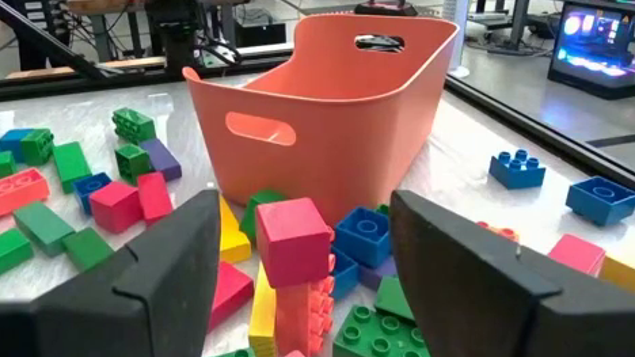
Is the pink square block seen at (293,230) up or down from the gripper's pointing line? Down.
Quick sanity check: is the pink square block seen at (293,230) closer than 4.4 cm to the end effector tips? No.
